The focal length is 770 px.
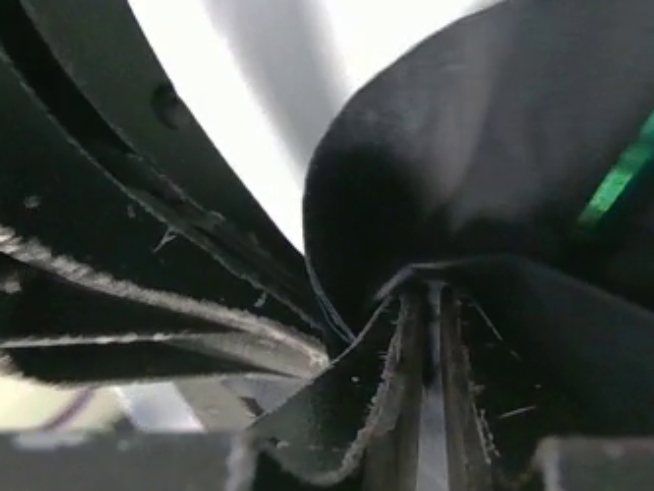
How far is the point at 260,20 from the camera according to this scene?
172 millimetres

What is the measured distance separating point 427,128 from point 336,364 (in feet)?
0.18

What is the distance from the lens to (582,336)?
0.13m

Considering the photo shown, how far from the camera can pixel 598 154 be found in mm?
112

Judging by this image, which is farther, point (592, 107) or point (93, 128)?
point (93, 128)

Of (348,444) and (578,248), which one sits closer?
(348,444)

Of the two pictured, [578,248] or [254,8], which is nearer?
[578,248]

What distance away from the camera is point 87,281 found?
5.51 inches

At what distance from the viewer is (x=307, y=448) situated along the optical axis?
75mm

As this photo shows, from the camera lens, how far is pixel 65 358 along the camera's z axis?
176 millimetres

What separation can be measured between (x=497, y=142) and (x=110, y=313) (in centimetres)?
8.6

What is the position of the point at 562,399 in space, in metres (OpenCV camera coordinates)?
(0.027, 0.018, 0.087)

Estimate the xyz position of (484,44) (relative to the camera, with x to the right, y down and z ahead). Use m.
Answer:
(0.025, -0.032, 0.118)

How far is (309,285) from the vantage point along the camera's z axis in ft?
0.55

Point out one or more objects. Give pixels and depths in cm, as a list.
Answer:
- napkin [488, 156]: 13.1 cm

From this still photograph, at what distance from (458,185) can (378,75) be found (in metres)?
0.03

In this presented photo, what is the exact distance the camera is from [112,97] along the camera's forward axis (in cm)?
13.7

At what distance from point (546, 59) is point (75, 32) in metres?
0.07
